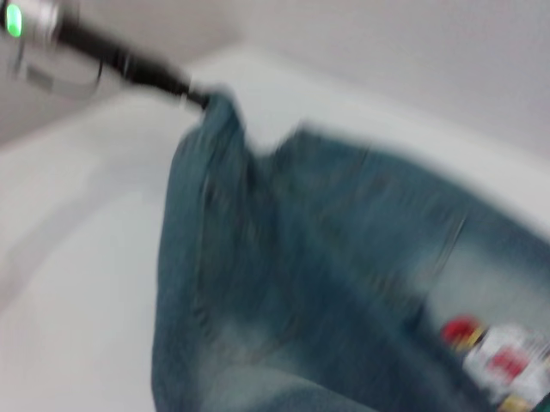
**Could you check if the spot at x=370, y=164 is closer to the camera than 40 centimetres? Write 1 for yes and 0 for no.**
0

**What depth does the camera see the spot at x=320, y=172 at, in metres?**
approximately 0.574 metres

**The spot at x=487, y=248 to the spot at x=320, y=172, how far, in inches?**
approximately 7.7 inches

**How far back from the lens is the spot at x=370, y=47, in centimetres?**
approximately 68.1 centimetres

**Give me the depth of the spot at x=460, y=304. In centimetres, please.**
approximately 41.5 centimetres

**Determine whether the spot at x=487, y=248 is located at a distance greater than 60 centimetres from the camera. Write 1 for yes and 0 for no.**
0

